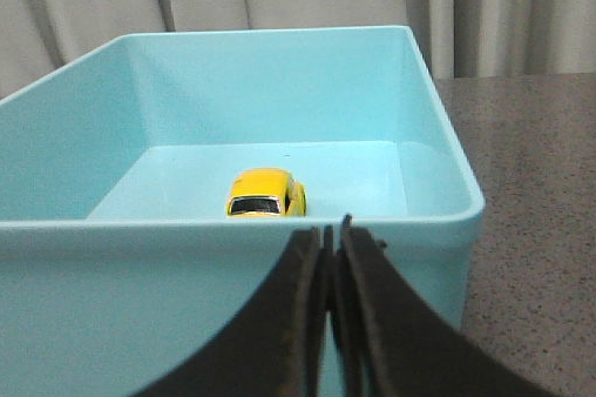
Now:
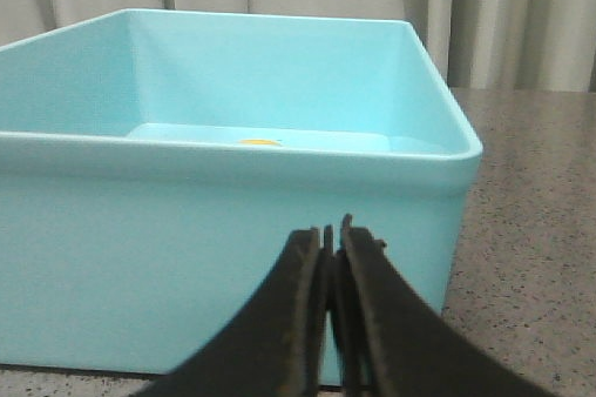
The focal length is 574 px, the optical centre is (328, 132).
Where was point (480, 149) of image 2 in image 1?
[481, 206]
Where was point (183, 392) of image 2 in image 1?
on the gripper
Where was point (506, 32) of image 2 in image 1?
[510, 17]
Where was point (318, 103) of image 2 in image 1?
[323, 114]
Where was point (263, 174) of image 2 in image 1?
[264, 246]
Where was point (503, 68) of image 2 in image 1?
[510, 54]
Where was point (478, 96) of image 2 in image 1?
[486, 86]
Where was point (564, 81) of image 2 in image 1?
[574, 61]
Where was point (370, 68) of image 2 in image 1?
[373, 75]
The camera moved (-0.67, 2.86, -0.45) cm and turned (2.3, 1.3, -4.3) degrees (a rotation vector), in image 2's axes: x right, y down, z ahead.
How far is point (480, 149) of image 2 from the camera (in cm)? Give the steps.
In image 1: (481, 206)
Lens distortion: small
Corrected for the turn = (481, 206) rotated by (-2.3, -1.3, 4.3) degrees = (461, 240)
Parallax in y = 240 - 149 = 91 px
Pixels from centre = 240 - 132 = 108 px
Depth = (focal length * move down - pixels from centre * move ahead) / parallax = (574 * 2.86 - 108 * (-0.45)) / 91 = (1641.64 - (-48.6)) / 91 = 1690.24 / 91 = 18.6 cm
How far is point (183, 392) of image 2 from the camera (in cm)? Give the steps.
In image 1: it moves with the camera, so can't triangulate
Depth by eye ≈ 6.0 cm
